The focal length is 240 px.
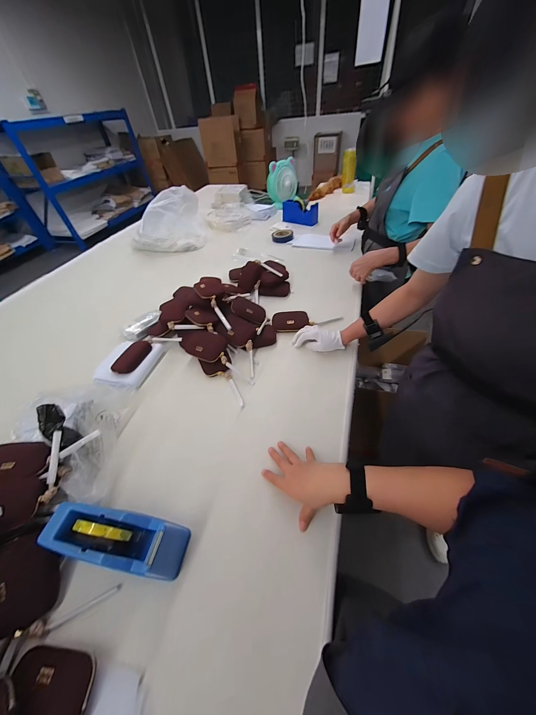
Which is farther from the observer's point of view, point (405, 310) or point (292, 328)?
point (292, 328)

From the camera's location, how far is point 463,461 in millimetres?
536

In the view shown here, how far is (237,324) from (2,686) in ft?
2.292

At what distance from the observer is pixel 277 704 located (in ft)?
1.035

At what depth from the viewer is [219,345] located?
683 millimetres

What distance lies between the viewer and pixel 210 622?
371 mm

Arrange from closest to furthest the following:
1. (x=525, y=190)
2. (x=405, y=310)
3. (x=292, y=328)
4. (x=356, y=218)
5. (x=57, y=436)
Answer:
(x=525, y=190) < (x=57, y=436) < (x=405, y=310) < (x=292, y=328) < (x=356, y=218)

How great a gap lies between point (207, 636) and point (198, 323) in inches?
25.33

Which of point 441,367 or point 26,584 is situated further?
point 441,367

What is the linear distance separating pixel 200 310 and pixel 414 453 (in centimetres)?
74.5

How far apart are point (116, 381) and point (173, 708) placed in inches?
23.57

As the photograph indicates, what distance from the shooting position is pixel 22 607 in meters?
0.366

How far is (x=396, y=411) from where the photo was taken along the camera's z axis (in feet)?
2.310

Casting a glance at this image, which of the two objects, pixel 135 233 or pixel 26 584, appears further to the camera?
pixel 135 233

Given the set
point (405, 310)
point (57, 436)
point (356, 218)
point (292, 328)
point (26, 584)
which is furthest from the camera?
point (356, 218)

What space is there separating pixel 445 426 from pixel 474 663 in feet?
1.353

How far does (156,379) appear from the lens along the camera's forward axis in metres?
0.688

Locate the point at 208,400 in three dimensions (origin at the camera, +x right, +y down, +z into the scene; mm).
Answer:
(-153, 109, 626)

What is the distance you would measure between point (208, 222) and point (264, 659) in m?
1.693

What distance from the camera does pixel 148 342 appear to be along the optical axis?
0.741m

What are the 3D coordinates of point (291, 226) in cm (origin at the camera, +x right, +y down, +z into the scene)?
(13.7, -75.9, 141.0)

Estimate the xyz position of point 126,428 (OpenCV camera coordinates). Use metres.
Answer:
(-0.337, 0.168, 0.581)

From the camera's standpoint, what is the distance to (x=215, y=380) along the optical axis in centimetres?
66.6
